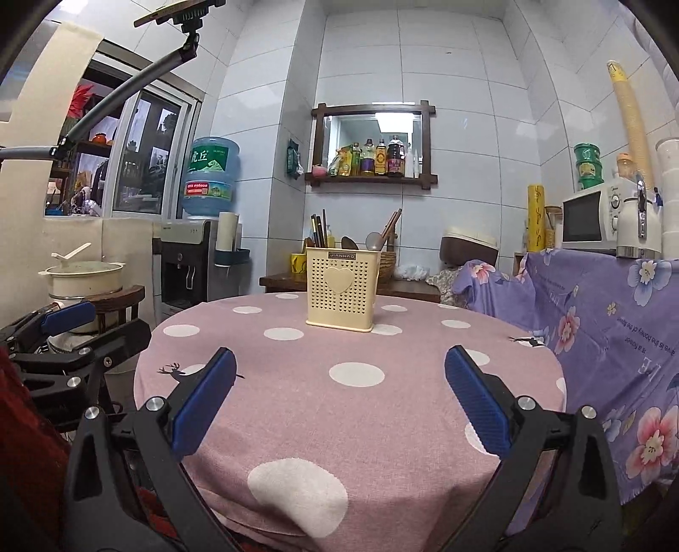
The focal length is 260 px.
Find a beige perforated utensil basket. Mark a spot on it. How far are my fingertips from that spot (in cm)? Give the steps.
Where the fingertips would meet: pixel (342, 346), depth ≈ 12.9 cm
Beige perforated utensil basket: pixel (340, 277), depth ≈ 49.3 cm
Forward = object depth - fingertip depth = 49.3 - 12.9 = 36.4 cm
Right of the fingertips ≈ -0.1 cm
Down from the fingertips ≈ -3.2 cm
Straight-line distance = √(forward² + right² + down²) = √(36.4² + (-0.1)² + (-3.2)²) = 36.5 cm
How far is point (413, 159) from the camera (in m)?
1.313
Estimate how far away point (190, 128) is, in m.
1.119
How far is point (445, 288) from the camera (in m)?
1.125
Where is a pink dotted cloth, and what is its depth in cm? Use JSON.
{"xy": [345, 441], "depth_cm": 18.6}
